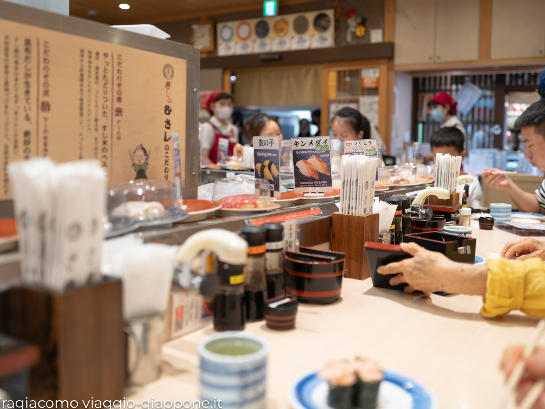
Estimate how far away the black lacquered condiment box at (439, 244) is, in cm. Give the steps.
Edge pixels: (403, 239), (475, 251)
True size ~ 20.8 cm
Apparent size = sqrt((475 - 403)**2 + (251 - 239)**2) = 73 px
Focal length ~ 480 px
Distance = focal length * true size / apparent size = 480 * 20.8 / 73 = 136.8 cm
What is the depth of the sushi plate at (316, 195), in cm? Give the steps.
Edge pixels: (298, 200), (340, 192)
True size ~ 16.1 cm
Apparent size = sqrt((340 - 298)**2 + (200 - 192)**2) = 43 px
Distance = focal length * true size / apparent size = 480 * 16.1 / 43 = 179.7 cm
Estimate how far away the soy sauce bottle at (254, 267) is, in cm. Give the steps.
Edge pixels: (252, 225), (259, 320)
True size ~ 22.1 cm
Apparent size = sqrt((259 - 252)**2 + (320 - 225)**2) = 95 px
Distance = focal length * true size / apparent size = 480 * 22.1 / 95 = 111.7 cm
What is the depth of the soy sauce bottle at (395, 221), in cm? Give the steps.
Edge pixels: (394, 197), (397, 244)
True size ~ 17.1 cm
Apparent size = sqrt((397 - 394)**2 + (244 - 197)**2) = 47 px
Distance = focal length * true size / apparent size = 480 * 17.1 / 47 = 174.6 cm
